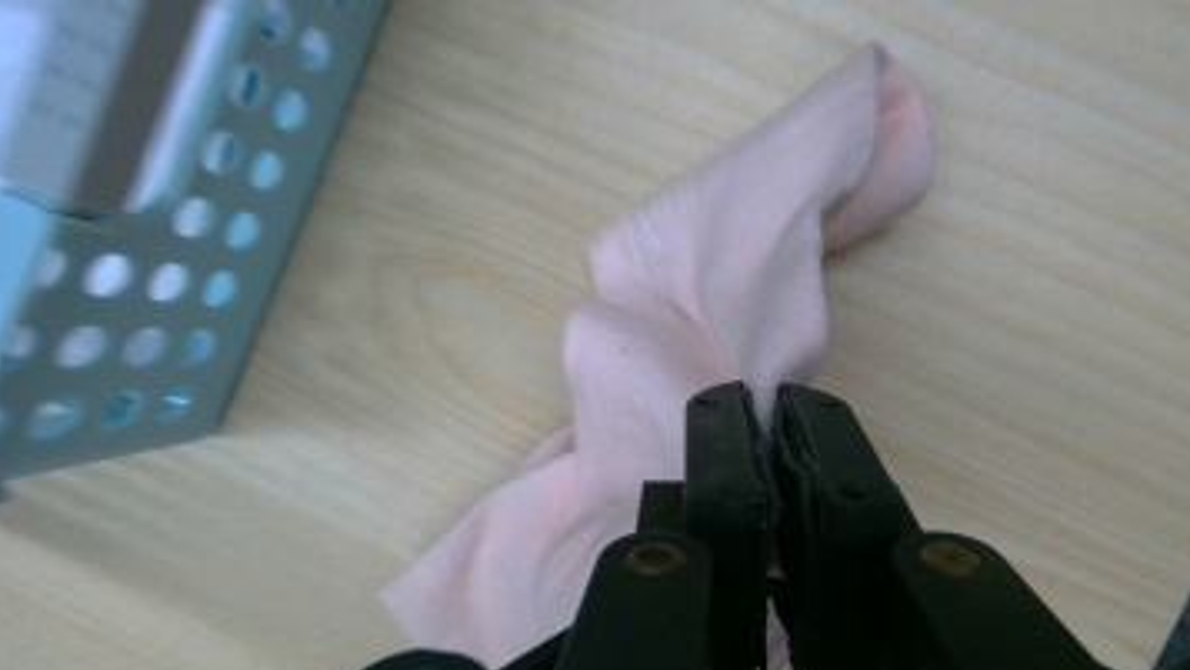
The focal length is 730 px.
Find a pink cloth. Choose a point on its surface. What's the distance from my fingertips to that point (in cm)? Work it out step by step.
Where the fingertips would meet: at (756, 441), depth ≈ 11.2 cm
Pink cloth: at (701, 318), depth ≈ 16.8 cm
Forward = object depth - fingertip depth = 16.8 - 11.2 = 5.6 cm
Right of the fingertips ≈ -0.8 cm
Down from the fingertips ≈ -2.5 cm
Straight-line distance = √(forward² + right² + down²) = √(5.6² + (-0.8)² + (-2.5)²) = 6.2 cm
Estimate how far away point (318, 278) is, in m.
0.191
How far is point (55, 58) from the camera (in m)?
0.106
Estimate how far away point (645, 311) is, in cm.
17.4
